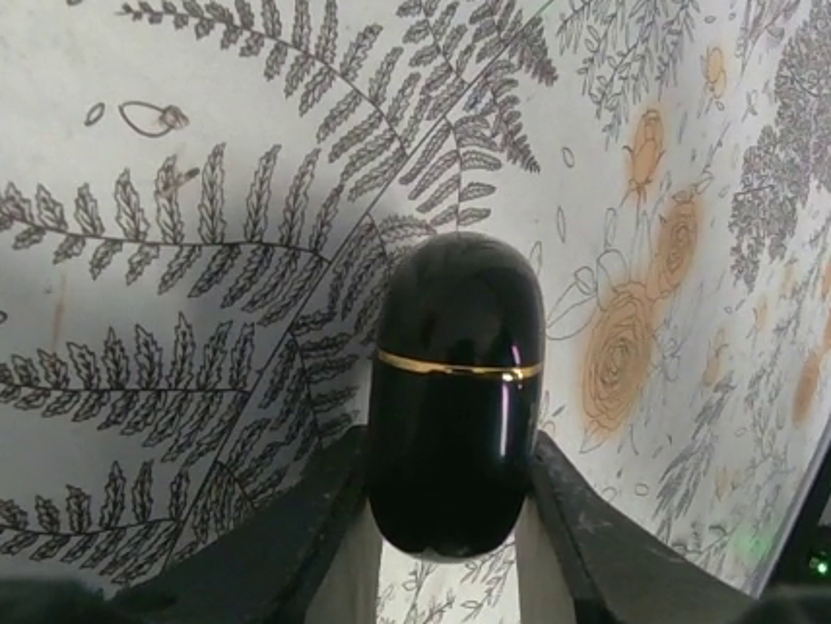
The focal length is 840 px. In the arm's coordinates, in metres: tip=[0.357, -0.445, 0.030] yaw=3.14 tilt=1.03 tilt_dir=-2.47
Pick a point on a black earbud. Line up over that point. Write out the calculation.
Black earbud: pixel (463, 319)
Where the gripper would land: (387, 423)
Error right in the picture ≈ -0.031 m, ignoring height (the point only appears right of the landing spot because of the viewpoint)
Error up in the picture ≈ 0.035 m
Picture right, in the arm's axes = (cos(yaw), sin(yaw)) = (cos(3.14), sin(3.14)) = (-1.000, 0.002)
Picture up, in the arm's axes = (-sin(yaw), cos(yaw)) = (-0.002, -1.000)
Move = error right * picture right + error up * picture up = -0.031 * (-1.000, 0.002) + 0.035 * (-0.002, -1.000) = (0.031, -0.035) m
New position = tip + move = (0.357, -0.445) + (0.031, -0.035) = (0.388, -0.480) m
Distance to move = sqrt(0.031^2 + (-0.035)^2) = 0.047 m
Already lined up (within 0.02 m)? 0.047 >= 0.02, so no
